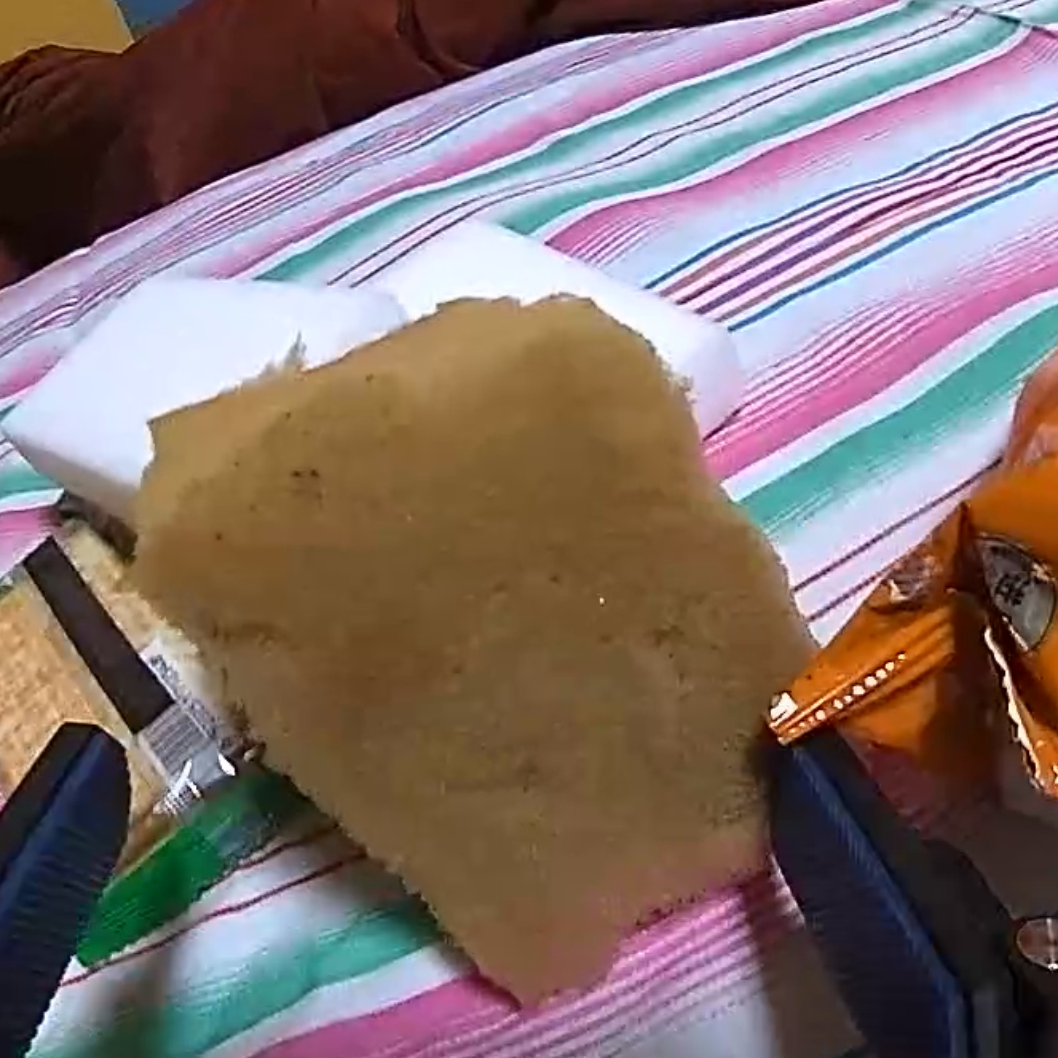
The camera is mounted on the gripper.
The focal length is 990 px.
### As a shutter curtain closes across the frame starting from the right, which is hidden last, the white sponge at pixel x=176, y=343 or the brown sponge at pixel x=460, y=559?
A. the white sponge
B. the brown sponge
A

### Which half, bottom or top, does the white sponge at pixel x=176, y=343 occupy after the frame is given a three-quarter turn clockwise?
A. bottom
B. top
A

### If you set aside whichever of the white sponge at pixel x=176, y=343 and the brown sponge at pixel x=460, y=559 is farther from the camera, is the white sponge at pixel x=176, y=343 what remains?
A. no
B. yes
A

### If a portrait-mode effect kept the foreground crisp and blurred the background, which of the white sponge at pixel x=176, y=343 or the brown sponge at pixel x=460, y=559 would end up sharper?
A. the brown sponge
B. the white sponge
A

